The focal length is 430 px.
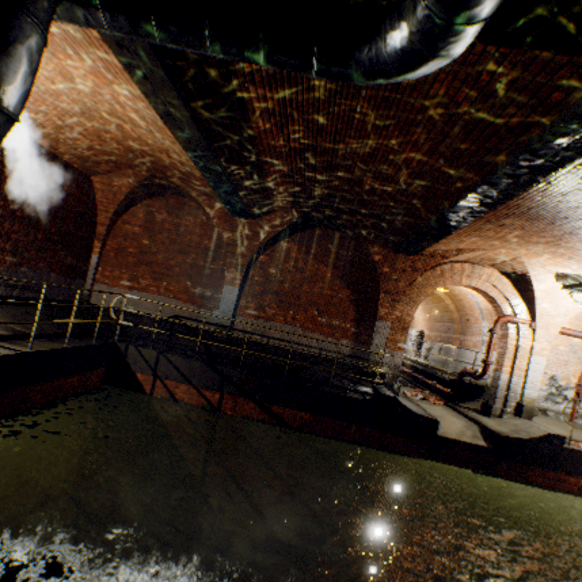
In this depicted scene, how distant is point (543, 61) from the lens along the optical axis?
159 inches

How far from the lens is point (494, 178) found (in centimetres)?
613

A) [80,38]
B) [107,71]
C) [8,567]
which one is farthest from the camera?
[8,567]

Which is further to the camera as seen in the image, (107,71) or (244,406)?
(244,406)

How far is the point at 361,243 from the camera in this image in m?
13.4

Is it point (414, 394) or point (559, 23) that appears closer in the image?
point (559, 23)

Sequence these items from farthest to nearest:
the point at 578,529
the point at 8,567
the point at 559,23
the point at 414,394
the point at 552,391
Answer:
the point at 414,394, the point at 552,391, the point at 578,529, the point at 8,567, the point at 559,23

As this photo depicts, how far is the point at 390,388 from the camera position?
13597 millimetres

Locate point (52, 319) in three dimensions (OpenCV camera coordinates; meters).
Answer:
(-6.37, 0.78, 11.70)

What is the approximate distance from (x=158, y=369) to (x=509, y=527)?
10.4 metres

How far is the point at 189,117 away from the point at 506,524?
1234 cm

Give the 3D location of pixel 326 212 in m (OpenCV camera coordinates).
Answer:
(0.98, -2.16, 12.12)

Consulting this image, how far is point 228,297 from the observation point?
45.9 feet

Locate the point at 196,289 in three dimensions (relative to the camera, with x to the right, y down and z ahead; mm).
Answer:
(-3096, -26, 14261)

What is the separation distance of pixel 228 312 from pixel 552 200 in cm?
953

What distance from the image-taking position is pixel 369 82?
411 cm

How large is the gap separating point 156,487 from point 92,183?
9.09m

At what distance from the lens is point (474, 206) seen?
7.47 m

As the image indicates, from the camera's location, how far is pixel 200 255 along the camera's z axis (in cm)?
1433

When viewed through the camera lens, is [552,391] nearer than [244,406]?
No

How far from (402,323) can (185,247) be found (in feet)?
24.5

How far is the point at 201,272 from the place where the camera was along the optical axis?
563 inches

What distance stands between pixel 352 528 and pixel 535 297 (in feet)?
28.4
